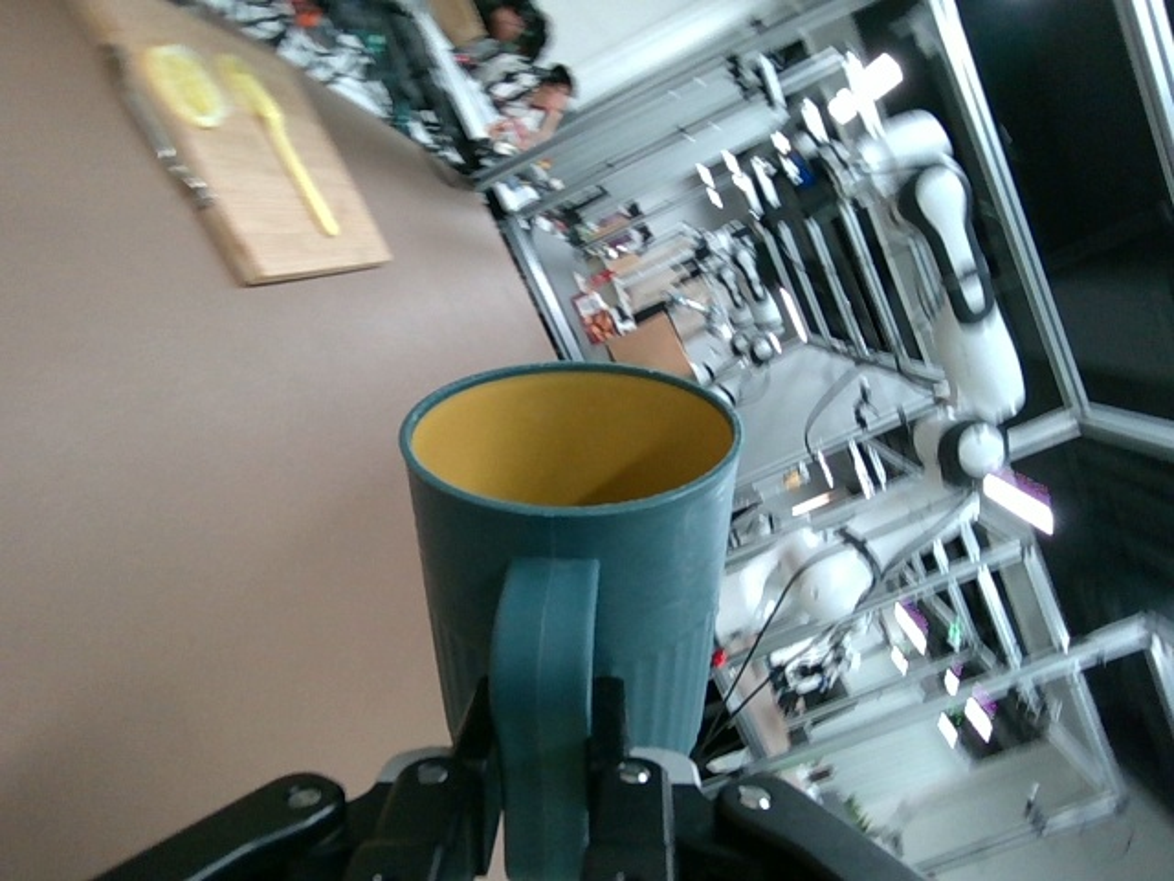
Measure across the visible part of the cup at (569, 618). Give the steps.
Real span ≈ 6.8 cm
Edges: (433, 641), (715, 594)
Apparent span = √((715 − 433)² + (641 − 594)²) = 286 px
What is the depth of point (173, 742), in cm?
31.7
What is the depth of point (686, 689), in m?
0.172
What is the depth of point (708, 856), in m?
0.106
